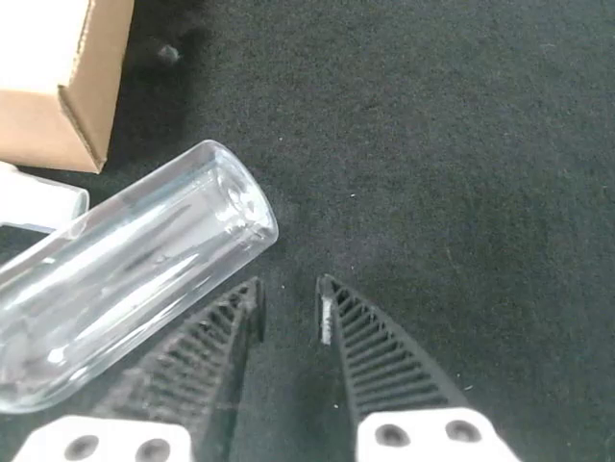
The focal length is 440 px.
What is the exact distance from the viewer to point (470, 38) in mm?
213

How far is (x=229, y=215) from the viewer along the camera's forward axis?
0.161 m

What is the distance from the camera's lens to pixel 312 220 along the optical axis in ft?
0.569

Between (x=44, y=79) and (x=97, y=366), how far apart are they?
92 mm

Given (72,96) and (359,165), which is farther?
(359,165)

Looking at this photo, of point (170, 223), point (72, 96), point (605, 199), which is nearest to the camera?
point (72, 96)

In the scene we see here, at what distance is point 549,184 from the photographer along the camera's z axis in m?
0.194

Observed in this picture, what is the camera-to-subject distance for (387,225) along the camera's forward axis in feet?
0.581

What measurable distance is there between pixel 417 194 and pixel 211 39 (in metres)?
0.111

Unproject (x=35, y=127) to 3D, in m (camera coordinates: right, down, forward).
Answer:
(-0.083, -0.031, 0.135)

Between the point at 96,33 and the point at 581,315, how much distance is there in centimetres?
20.6

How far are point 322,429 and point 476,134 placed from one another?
0.140 meters

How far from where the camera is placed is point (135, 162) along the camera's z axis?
0.170 metres

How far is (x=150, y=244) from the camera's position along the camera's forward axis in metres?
0.153

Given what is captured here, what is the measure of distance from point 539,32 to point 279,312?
0.630ft

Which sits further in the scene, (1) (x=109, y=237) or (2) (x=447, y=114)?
(2) (x=447, y=114)

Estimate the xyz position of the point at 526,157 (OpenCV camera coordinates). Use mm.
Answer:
(101, -31, 197)

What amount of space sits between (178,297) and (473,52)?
0.576 ft

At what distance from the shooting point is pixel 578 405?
167mm

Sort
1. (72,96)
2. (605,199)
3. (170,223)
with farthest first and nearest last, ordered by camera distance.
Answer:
1. (605,199)
2. (170,223)
3. (72,96)

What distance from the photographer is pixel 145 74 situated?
0.181 m

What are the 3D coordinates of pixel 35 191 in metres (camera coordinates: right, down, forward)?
(-0.092, -0.012, 0.151)
